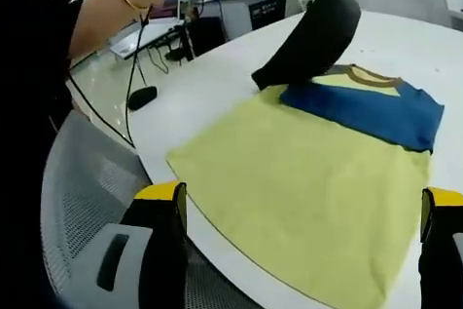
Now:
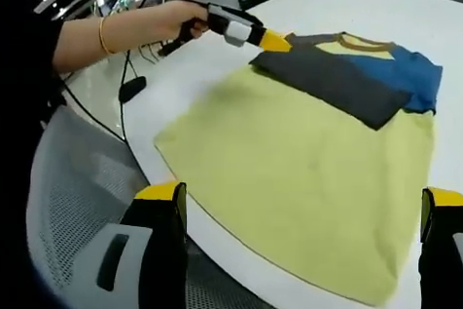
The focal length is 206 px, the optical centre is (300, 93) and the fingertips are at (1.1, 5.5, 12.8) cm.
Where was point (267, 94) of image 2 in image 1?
[280, 119]
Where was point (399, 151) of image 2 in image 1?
[396, 185]
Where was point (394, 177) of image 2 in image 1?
[390, 208]
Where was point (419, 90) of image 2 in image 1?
[421, 127]
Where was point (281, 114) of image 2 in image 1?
[292, 138]
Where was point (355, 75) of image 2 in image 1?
[362, 108]
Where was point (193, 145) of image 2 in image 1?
[205, 164]
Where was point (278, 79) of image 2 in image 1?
[290, 105]
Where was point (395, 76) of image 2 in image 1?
[399, 112]
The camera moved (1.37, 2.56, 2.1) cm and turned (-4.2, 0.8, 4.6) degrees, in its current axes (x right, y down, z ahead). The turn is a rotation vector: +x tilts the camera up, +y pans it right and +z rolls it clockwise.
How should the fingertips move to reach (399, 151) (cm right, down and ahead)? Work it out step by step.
In image 1: (396, 185)
Lens distortion: too large to triangulate
Depth by eye ≈ 21.4 cm
Right of the camera ≈ 11.5 cm
Down from the camera ≈ 6.7 cm
From the fingertips = (right, down, depth) - fingertips = (11.5, 6.7, 21.4) - (1.1, 5.5, 12.8) = (10.4, 1.2, 8.6) cm
If I closed now, would that point be between the fingertips? no
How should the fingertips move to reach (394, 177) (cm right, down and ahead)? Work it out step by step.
In image 1: (390, 208)
Lens distortion: too large to triangulate
Depth by eye ≈ 19.0 cm
Right of the camera ≈ 10.0 cm
Down from the camera ≈ 9.0 cm
From the fingertips = (right, down, depth) - fingertips = (10.0, 9.0, 19.0) - (1.1, 5.5, 12.8) = (8.9, 3.5, 6.2) cm
If I closed now, would that point be between the fingertips? no
